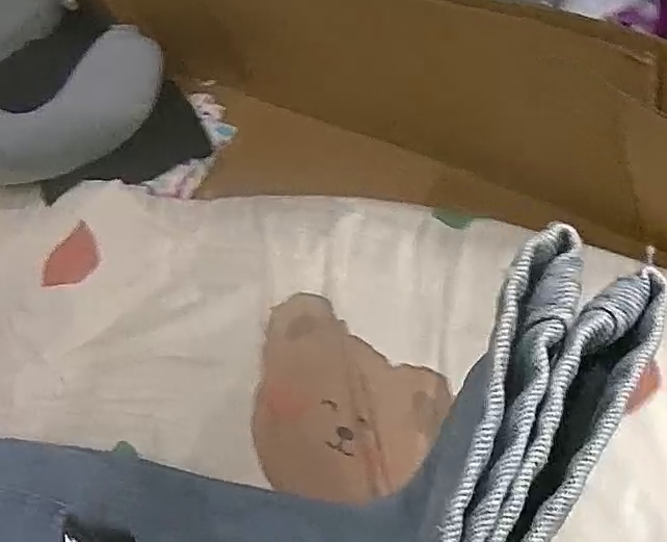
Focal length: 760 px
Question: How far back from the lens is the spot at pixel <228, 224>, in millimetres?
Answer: 806

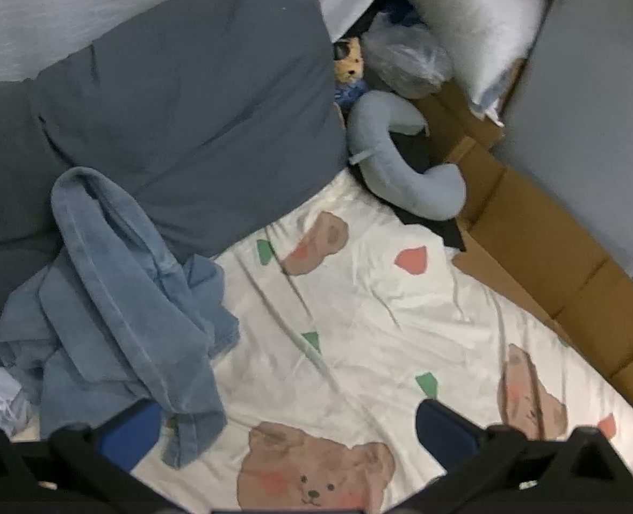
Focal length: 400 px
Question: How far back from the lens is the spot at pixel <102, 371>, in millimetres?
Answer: 379

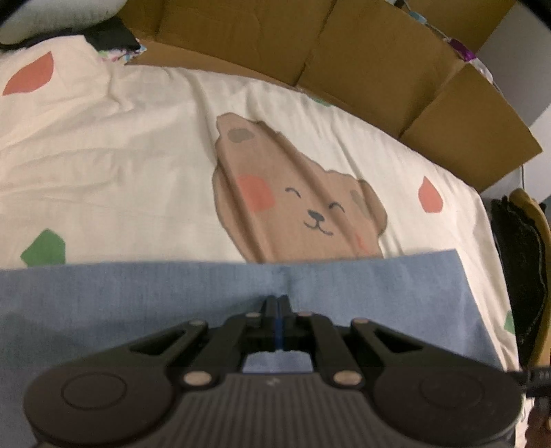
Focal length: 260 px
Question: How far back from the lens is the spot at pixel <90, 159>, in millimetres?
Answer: 168

